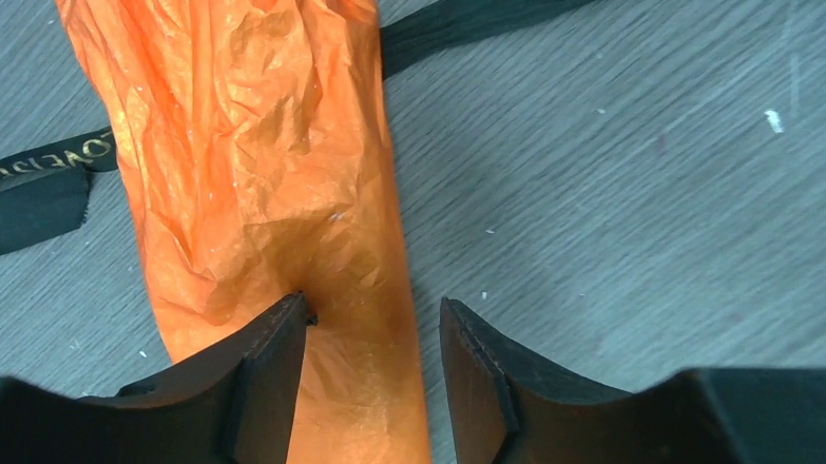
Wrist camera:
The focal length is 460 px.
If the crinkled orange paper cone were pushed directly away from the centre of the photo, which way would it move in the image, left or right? Left.
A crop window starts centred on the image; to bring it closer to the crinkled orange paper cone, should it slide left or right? Left.
